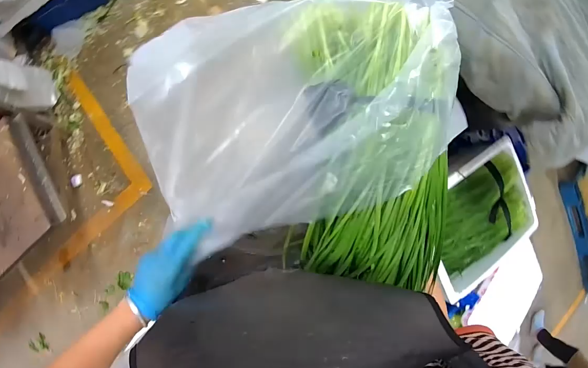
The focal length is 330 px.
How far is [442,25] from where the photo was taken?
1.037 feet

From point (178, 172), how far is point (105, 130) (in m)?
1.206

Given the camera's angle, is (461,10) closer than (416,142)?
No

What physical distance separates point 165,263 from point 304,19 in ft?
1.163

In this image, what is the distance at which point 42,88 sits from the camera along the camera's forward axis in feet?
3.406

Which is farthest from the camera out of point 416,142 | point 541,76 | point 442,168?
point 541,76

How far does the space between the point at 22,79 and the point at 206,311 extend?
4.305 feet

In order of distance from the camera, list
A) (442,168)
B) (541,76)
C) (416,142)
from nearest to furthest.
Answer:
(416,142)
(442,168)
(541,76)

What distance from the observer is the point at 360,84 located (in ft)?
1.122

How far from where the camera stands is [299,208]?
0.373 meters

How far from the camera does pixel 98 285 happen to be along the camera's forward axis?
1.301 m

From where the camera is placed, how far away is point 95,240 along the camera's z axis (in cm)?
131.8

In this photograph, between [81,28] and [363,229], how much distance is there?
172.8 cm

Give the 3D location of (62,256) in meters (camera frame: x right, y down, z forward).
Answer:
(-1.133, 0.332, 1.262)

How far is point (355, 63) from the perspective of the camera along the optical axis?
0.343m

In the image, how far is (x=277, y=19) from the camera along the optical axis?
0.330m

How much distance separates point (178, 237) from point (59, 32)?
1572 mm

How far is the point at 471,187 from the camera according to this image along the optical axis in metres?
1.161

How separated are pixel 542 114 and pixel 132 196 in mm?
1563

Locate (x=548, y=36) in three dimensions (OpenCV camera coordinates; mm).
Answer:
(752, -453, 656)

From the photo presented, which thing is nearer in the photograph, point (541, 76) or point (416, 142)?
point (416, 142)

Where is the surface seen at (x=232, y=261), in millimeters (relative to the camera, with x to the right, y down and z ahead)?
(-98, 123, 501)
